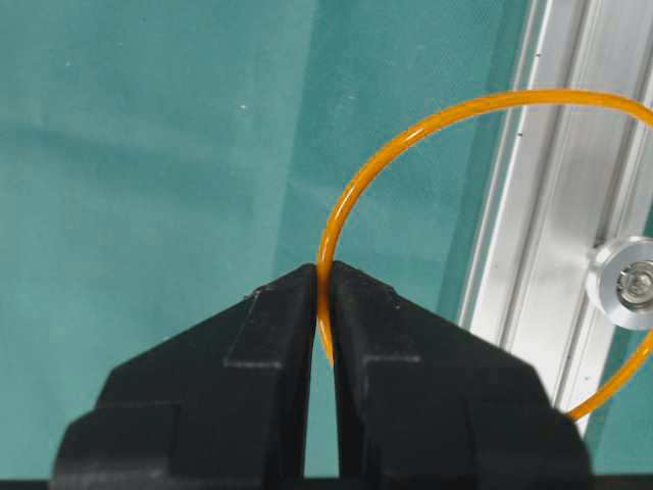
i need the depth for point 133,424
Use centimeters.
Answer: About 7.1 centimeters
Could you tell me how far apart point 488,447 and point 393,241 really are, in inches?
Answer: About 9.2 inches
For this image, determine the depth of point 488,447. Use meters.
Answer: About 0.070 meters
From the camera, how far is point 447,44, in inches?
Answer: About 11.0 inches
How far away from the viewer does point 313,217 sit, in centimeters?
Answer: About 30.0 centimeters
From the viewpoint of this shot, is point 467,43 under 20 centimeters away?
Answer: No
